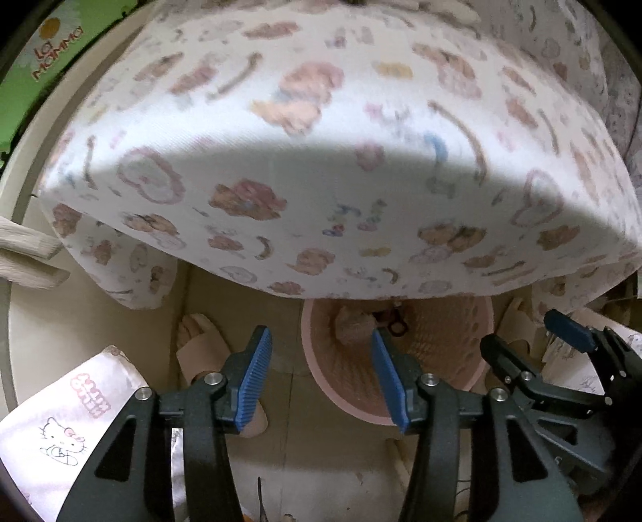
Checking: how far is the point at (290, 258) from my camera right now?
~160 mm.
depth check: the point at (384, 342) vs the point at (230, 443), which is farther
The point at (230, 443).
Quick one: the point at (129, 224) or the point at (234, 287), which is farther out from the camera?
The point at (234, 287).
